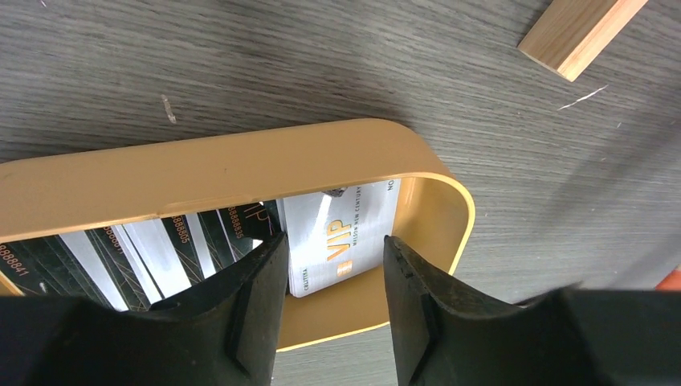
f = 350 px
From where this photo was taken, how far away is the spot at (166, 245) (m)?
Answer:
0.129 metres.
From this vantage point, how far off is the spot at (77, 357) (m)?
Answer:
0.034 metres.
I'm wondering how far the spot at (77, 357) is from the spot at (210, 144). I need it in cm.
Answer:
9.2 centimetres.
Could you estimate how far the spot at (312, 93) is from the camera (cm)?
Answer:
13.0 centimetres.
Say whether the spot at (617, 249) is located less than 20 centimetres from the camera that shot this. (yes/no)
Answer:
No.
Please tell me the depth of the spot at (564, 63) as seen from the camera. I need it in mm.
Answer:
122 millimetres.
